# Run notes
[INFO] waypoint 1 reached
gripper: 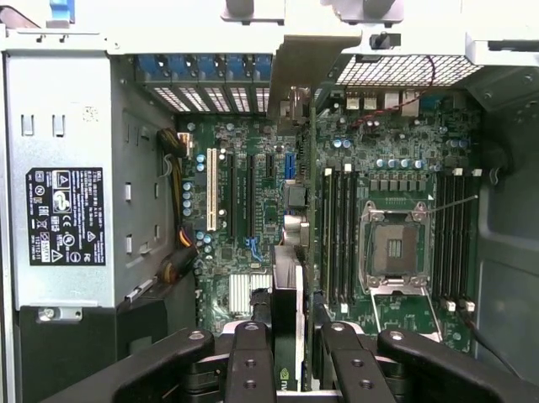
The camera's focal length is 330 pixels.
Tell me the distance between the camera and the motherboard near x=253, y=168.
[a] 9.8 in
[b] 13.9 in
[b] 13.9 in
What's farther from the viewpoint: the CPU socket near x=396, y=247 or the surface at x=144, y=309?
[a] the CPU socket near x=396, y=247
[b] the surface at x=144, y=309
[a] the CPU socket near x=396, y=247
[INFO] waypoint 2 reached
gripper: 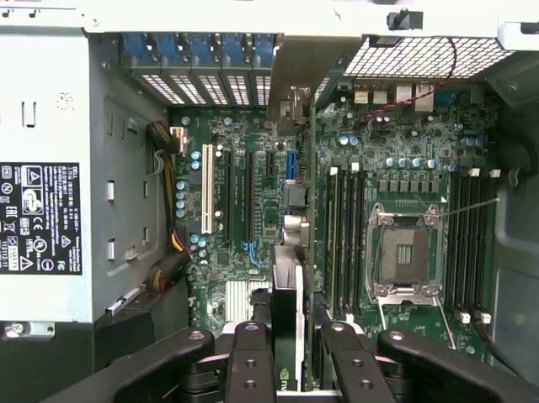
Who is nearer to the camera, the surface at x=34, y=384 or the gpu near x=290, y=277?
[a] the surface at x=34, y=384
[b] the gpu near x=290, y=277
[b] the gpu near x=290, y=277
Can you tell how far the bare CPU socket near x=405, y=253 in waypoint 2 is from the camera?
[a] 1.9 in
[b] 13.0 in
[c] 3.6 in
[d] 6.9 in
[b] 13.0 in
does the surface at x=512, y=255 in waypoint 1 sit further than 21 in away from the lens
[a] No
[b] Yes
[a] No
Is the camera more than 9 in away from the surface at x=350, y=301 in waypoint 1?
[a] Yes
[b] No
[a] Yes
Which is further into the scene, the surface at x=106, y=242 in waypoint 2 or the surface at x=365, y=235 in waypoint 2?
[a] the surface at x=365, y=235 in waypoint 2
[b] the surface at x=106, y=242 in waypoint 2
[a] the surface at x=365, y=235 in waypoint 2
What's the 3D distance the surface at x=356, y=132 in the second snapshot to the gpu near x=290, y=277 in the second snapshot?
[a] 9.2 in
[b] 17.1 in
[a] 9.2 in
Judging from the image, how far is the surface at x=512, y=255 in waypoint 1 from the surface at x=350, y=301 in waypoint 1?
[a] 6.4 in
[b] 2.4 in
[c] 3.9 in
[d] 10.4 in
[a] 6.4 in
